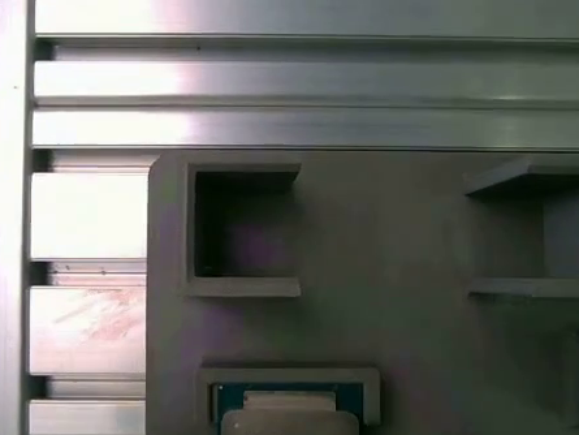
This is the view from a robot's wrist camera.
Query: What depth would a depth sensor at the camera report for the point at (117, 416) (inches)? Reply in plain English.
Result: 6.7 inches.
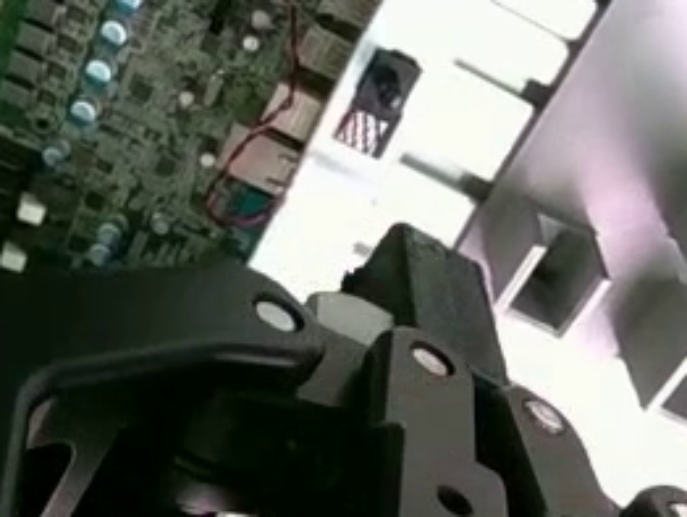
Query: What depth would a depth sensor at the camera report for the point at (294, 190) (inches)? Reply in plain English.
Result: 7.9 inches.
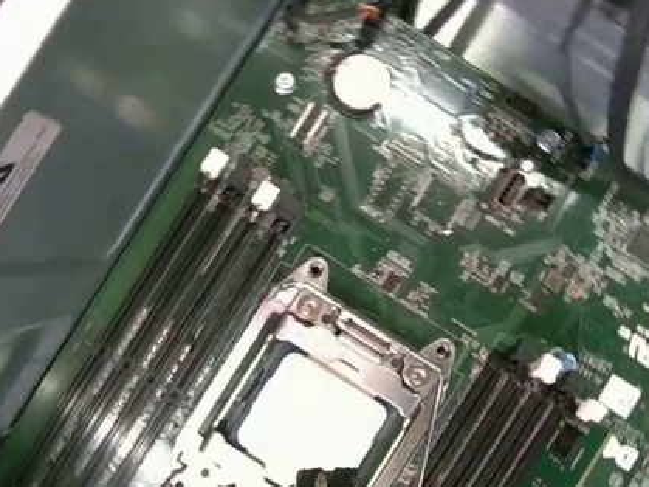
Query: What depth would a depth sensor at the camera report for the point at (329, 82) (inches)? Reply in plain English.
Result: 9.0 inches.
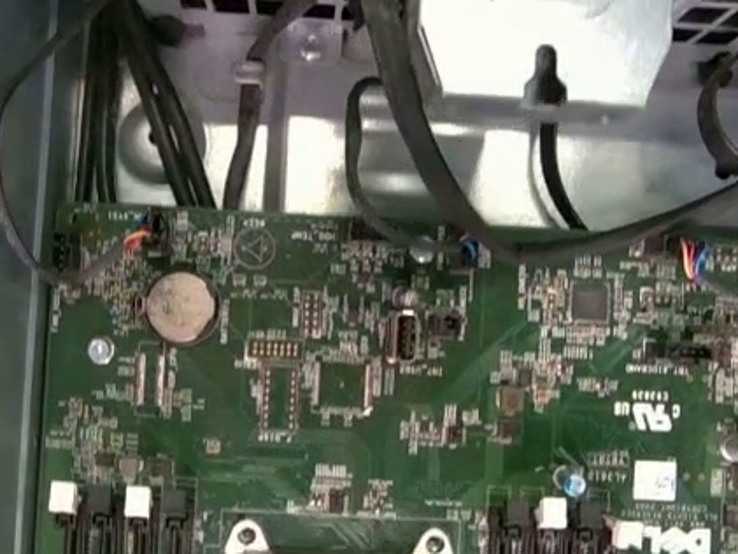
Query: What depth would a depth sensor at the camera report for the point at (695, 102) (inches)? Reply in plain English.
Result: 9.5 inches.
